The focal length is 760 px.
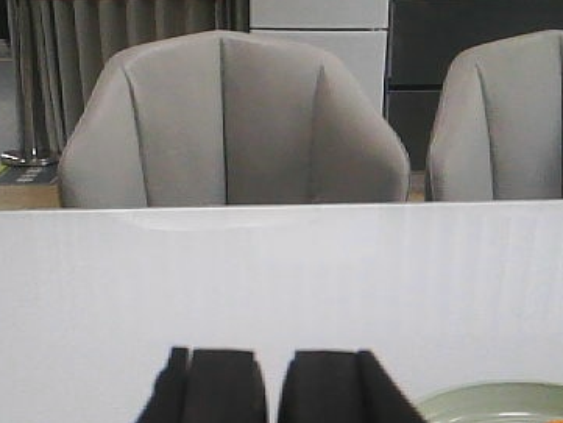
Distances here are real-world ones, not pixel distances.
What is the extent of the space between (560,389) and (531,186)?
0.791 meters

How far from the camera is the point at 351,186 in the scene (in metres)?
1.104

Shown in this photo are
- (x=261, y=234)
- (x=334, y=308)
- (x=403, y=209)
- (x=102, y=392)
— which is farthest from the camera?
(x=403, y=209)

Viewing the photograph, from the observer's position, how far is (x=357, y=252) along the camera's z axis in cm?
74.8

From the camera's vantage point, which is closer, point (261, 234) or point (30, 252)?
point (30, 252)

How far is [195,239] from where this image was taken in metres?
0.783

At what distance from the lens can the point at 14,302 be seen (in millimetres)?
639

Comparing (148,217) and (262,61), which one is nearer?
(148,217)

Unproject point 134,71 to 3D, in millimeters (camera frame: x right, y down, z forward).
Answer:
(-211, -202, 1105)

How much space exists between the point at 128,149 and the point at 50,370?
587 millimetres

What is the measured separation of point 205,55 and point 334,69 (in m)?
0.196

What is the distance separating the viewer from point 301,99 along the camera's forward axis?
113.7 cm

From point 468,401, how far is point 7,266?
0.457 metres

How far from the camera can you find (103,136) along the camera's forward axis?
3.444 ft

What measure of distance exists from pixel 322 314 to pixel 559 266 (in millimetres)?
245

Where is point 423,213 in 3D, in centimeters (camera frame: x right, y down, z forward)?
(16.0, 0.2, 86.2)

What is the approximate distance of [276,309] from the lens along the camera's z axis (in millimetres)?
622

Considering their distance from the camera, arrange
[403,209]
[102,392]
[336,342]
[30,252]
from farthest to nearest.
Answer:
[403,209] > [30,252] > [336,342] > [102,392]

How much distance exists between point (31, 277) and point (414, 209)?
0.424 m

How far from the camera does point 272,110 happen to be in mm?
1146

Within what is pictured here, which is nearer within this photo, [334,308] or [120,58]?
[334,308]

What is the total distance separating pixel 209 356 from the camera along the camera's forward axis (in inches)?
4.18

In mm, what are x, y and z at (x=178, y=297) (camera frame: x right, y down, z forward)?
(-87, 73, 646)
